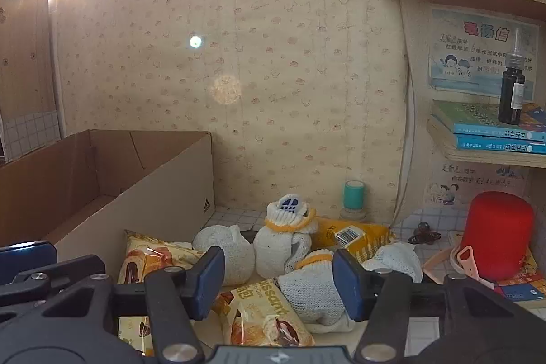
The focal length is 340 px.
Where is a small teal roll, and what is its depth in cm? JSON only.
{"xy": [353, 192], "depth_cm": 42.3}
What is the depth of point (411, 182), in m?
0.399
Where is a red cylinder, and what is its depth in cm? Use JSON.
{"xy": [500, 223], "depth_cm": 27.5}
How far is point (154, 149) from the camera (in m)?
0.470
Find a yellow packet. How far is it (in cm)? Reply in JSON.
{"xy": [361, 239], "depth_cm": 32.1}
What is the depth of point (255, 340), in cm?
22.1
